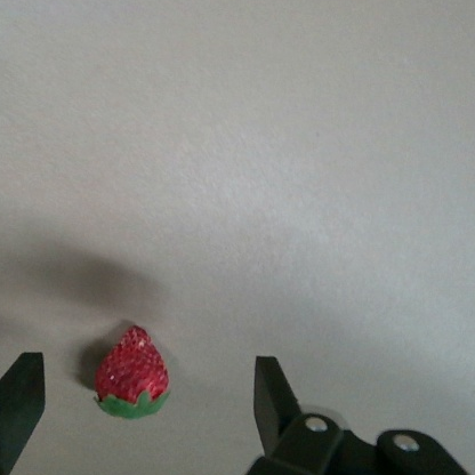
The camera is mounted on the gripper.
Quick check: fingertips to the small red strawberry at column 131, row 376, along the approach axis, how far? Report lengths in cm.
1.7 cm.
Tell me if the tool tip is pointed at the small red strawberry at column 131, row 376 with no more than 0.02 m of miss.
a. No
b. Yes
b.
